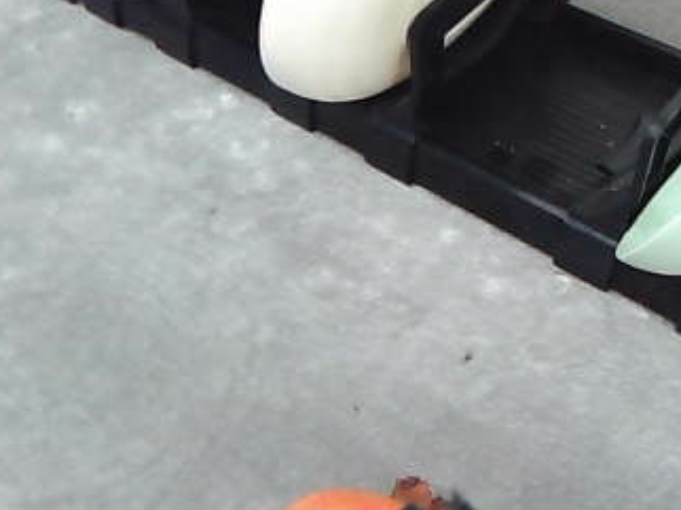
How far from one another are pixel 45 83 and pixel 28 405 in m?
0.172

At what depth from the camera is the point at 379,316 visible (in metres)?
0.351

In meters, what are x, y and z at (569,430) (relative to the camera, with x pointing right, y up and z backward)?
(0.077, -0.059, -0.312)

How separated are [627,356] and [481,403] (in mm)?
55

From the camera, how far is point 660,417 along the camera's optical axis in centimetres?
31.1

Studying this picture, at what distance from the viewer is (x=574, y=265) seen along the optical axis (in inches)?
13.76

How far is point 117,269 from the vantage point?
37.8 cm

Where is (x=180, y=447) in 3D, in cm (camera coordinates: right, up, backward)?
(-5.3, -6.5, -32.5)

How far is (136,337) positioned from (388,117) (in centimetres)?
12.8

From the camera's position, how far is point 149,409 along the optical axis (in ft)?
1.105

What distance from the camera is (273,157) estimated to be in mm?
410

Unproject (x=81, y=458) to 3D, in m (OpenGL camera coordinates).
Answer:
(-0.086, -0.068, -0.327)

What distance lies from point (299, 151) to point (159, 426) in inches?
5.37

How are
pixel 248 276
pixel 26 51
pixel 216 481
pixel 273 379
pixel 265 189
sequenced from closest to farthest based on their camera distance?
pixel 216 481 < pixel 273 379 < pixel 248 276 < pixel 265 189 < pixel 26 51

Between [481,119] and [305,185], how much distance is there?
7.8 cm

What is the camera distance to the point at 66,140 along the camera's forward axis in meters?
0.428

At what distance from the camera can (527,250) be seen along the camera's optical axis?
0.363m

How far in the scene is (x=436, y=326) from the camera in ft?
1.133

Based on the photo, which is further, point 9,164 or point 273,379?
point 9,164

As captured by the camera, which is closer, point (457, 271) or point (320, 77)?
point (320, 77)

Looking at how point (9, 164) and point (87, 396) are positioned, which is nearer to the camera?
point (87, 396)

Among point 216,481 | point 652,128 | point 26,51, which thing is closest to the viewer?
point 652,128

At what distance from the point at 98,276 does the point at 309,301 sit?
83 mm
